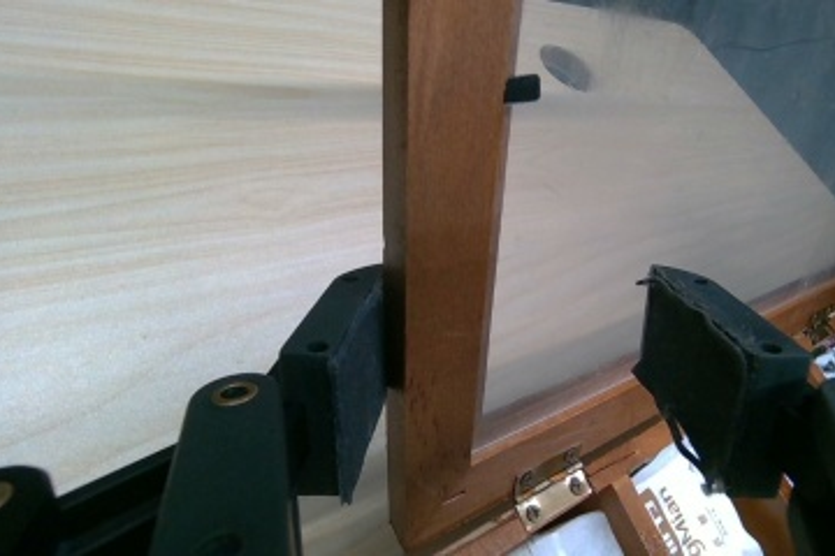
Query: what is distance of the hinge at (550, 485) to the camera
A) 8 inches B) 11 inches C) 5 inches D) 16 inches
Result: C
